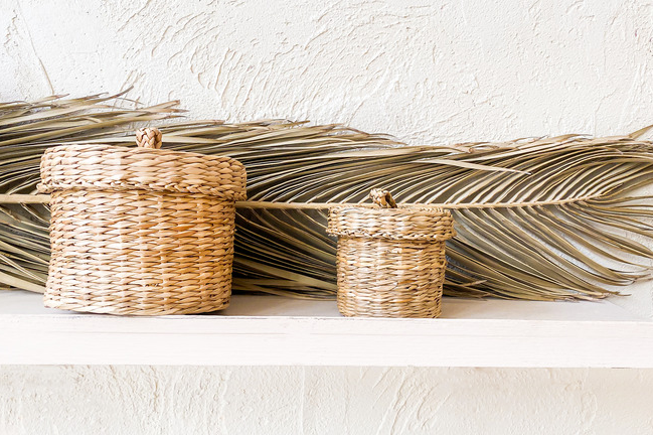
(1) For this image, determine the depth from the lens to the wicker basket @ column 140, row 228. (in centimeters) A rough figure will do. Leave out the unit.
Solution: 52
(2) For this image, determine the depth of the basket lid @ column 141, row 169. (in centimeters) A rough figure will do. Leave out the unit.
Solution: 51
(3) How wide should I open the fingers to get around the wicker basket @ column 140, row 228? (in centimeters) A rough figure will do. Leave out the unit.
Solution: 16
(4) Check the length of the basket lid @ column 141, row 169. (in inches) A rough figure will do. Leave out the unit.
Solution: 7
